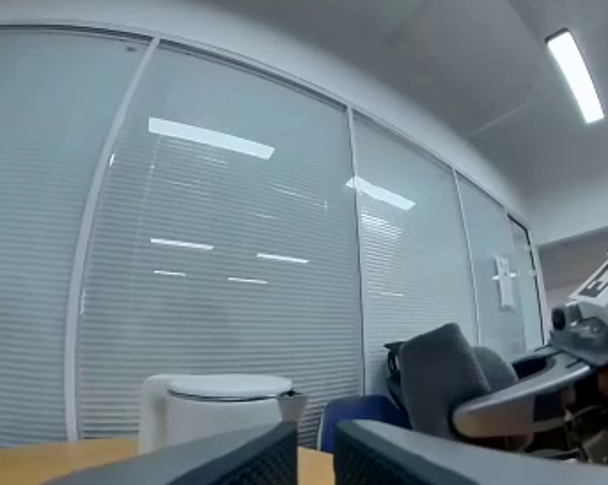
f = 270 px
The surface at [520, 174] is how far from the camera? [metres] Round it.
3.28

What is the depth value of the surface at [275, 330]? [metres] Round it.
0.94

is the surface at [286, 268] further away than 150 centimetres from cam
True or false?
False.

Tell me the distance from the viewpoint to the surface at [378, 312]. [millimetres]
1175

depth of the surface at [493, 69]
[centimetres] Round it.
231

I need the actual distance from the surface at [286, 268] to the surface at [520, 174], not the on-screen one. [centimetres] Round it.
410

